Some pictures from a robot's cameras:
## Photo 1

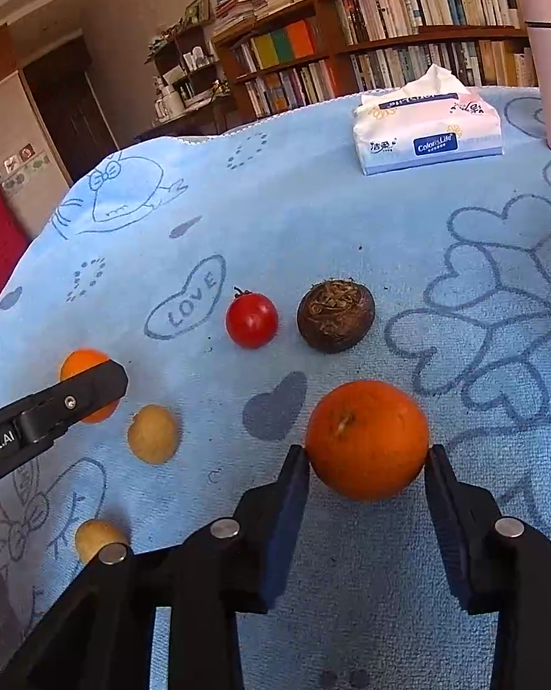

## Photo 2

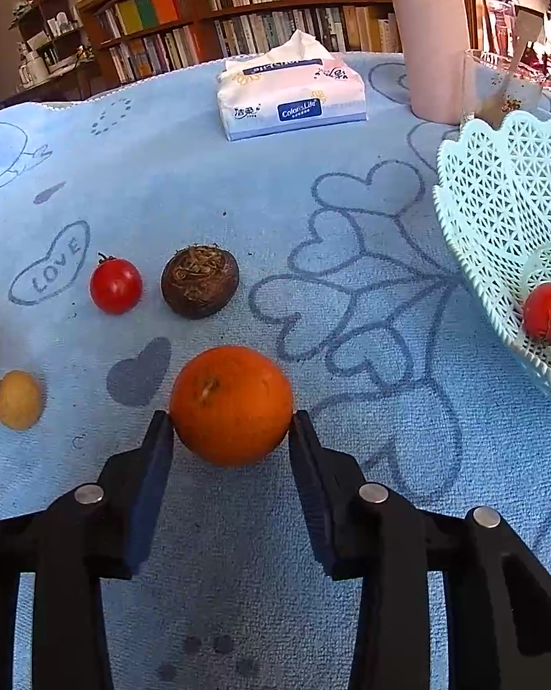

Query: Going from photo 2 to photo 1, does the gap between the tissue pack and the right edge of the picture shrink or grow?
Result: shrink
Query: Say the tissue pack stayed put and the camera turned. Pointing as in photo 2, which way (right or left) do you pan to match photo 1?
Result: left
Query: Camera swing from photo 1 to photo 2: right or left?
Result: right
